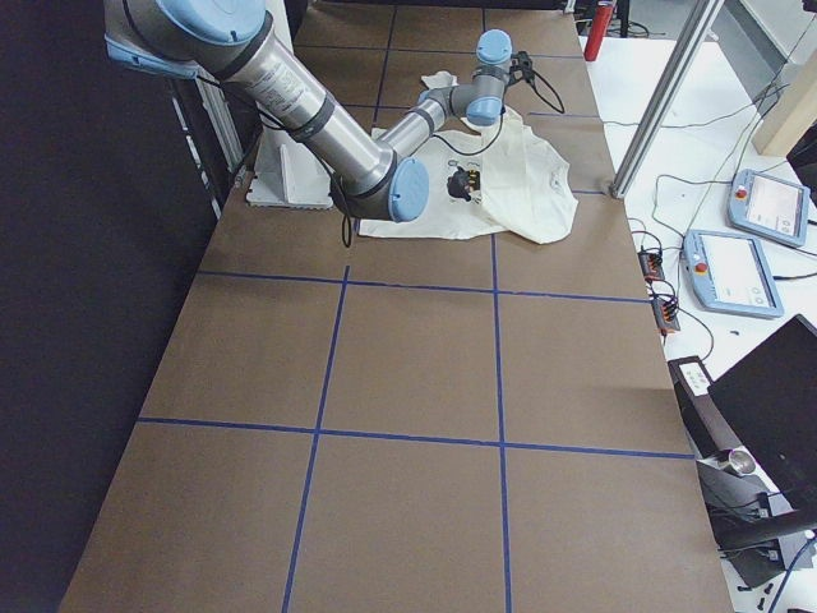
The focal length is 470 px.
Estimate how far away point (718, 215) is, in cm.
155.4
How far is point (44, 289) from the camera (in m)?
0.796
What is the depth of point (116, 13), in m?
0.616
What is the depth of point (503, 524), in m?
0.915
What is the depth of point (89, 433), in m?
0.947
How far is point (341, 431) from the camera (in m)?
1.025
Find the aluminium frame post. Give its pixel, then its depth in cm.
(686, 41), 106.2 cm
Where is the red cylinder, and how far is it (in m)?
(601, 21), 1.953 m
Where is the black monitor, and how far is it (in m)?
(769, 400), 0.873 m
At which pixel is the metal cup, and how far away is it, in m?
(741, 461), 1.064 m
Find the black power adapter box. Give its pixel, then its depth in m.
(709, 432), 1.071 m
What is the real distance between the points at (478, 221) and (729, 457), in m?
0.841
